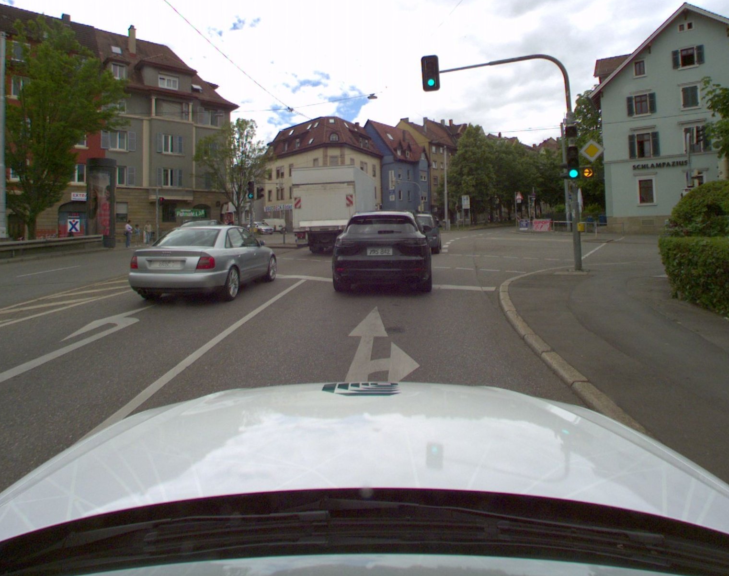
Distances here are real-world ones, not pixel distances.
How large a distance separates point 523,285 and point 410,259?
2.30 metres

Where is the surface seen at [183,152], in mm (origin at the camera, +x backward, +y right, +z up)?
(-43378, -17709, 13068)

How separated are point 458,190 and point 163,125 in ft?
111

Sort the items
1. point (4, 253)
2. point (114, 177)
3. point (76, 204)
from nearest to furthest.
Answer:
point (4, 253)
point (114, 177)
point (76, 204)

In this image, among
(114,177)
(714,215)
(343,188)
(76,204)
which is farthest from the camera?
(76,204)

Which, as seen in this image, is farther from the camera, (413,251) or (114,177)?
(114,177)

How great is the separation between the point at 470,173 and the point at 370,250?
164 ft

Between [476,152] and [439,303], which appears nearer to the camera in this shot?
[439,303]

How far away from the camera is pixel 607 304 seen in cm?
688

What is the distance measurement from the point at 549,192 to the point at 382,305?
74303 mm

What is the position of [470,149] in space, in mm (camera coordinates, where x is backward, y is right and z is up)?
(-54734, 12758, 16635)

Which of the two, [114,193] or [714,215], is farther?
[114,193]

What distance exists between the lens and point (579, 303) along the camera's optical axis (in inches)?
278

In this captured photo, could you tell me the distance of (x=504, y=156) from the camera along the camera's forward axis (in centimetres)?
5828

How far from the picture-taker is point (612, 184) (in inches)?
1431

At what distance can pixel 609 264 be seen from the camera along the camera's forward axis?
44.2 ft

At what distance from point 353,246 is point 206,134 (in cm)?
4281

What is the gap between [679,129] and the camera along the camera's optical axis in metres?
33.2

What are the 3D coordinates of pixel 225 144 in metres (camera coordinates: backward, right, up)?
(-43.54, -13.68, 13.88)

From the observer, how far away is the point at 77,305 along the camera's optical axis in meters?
7.72

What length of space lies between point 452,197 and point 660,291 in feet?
163

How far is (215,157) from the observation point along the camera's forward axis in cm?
4223

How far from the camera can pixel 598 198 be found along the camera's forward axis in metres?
55.0
